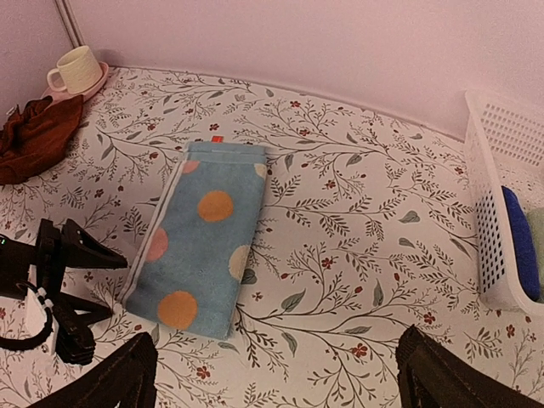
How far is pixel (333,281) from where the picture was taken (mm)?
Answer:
310
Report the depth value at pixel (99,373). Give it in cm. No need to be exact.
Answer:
6
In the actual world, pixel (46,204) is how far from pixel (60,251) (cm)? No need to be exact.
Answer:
26
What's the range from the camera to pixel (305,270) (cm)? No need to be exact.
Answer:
32
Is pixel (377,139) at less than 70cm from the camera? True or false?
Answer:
true
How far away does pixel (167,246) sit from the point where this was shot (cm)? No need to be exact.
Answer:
32
